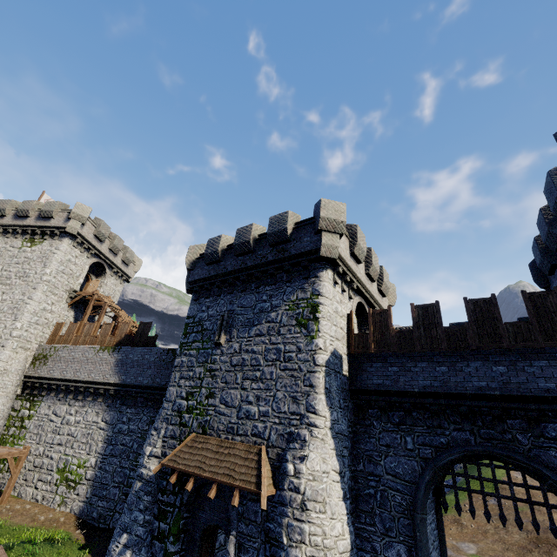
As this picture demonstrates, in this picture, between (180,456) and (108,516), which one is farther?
(108,516)

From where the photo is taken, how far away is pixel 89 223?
91.9 ft

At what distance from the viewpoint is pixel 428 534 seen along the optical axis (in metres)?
10.9

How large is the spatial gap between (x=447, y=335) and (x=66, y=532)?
22.1 meters

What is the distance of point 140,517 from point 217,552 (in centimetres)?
519

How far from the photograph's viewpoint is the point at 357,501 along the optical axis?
11.4m

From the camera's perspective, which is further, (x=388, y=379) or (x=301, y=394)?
(x=388, y=379)

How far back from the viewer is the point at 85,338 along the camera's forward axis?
23.4 meters

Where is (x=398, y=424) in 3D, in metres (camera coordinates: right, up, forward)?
(5.07, -6.17, 11.79)

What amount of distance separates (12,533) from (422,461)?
2090 cm

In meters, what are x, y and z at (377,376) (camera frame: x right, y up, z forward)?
(4.47, -4.43, 12.60)

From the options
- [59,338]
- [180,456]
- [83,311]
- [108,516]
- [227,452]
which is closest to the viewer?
[227,452]

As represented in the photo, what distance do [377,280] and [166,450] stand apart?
1581cm

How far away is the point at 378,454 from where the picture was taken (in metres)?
11.7

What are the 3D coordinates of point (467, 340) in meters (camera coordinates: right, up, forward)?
(7.53, -2.48, 11.08)

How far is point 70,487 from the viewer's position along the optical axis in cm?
1756

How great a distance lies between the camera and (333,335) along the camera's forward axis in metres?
12.6

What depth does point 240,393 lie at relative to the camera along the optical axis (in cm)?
1295

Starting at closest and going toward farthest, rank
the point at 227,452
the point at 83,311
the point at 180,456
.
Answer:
the point at 227,452, the point at 180,456, the point at 83,311

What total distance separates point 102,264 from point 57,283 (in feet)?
19.0

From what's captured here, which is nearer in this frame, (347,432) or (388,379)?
(347,432)

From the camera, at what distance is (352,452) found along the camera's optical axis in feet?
39.8

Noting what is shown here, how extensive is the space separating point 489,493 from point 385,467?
449cm
